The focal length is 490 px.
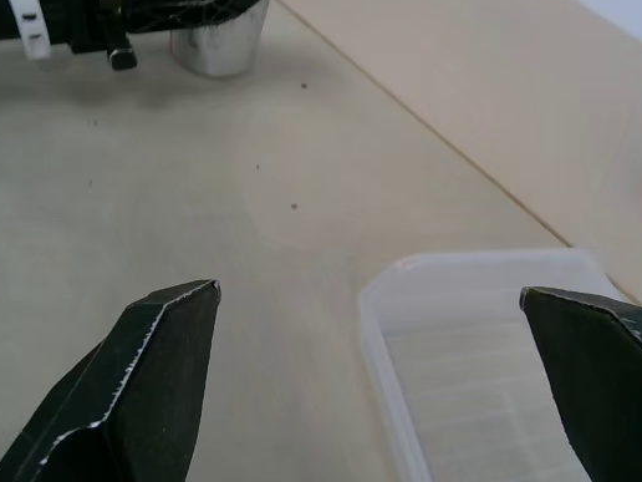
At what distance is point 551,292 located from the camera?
92mm

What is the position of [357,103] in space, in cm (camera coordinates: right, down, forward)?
(2.6, -9.6, 34.6)

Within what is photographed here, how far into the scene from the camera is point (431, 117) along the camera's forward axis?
35.2cm

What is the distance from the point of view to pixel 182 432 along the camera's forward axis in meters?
0.079

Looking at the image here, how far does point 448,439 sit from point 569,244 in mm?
162

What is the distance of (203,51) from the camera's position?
0.957 ft

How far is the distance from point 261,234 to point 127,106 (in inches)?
4.60

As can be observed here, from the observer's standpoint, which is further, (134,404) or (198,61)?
(198,61)

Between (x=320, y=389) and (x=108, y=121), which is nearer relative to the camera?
(x=320, y=389)

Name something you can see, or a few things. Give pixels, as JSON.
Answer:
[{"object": "clear box", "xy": [478, 378]}]

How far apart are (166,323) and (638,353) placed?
6.8 cm

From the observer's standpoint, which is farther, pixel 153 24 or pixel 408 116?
pixel 408 116

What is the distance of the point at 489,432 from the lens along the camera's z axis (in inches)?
7.85

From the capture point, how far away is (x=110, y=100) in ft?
0.938

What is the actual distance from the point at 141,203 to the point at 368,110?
174mm

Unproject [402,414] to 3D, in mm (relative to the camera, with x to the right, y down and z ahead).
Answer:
(32, 69, 192)

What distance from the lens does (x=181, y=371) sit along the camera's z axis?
79 millimetres

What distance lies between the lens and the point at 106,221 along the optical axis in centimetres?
23.3
